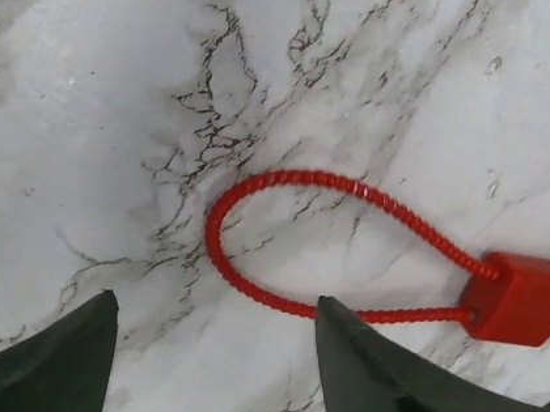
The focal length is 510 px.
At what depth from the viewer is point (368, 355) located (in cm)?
9.8

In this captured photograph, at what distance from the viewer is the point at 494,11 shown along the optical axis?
6.43 inches

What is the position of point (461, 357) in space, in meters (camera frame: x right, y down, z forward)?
(0.081, 0.066, 0.225)

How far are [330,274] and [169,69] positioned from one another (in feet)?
0.31

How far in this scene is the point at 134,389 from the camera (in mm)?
207

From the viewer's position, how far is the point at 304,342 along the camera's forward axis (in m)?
0.21

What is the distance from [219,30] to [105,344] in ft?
0.31

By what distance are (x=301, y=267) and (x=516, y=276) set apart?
0.07 meters

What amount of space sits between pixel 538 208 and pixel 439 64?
71 millimetres

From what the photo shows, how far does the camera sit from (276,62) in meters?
0.16

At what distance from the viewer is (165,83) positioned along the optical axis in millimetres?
157

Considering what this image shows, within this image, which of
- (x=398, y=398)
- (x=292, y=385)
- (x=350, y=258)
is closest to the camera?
(x=398, y=398)

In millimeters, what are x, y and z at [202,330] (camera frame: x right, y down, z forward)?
(-29, 49, 199)

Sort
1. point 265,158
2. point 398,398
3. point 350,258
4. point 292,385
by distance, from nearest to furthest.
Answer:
point 398,398 < point 265,158 < point 350,258 < point 292,385

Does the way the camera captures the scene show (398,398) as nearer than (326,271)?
Yes

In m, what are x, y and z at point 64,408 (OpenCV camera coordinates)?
(-0.043, 0.042, 0.099)

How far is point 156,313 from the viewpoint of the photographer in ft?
0.63

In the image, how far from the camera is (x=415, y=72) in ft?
0.55

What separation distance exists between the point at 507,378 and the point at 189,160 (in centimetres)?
17.6

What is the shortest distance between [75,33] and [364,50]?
8.6cm

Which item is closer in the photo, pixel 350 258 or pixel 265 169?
pixel 265 169

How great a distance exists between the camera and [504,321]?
0.627 ft
